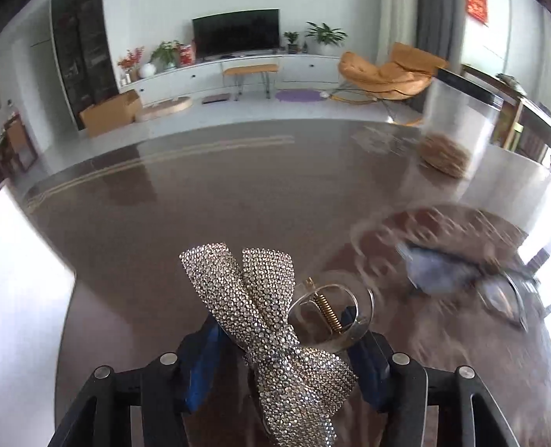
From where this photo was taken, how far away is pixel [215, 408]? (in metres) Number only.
0.089
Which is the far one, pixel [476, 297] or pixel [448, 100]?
pixel [448, 100]
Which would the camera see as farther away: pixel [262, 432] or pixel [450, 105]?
pixel [450, 105]
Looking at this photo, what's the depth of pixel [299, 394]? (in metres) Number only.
0.068
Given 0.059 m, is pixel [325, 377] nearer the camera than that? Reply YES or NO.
NO
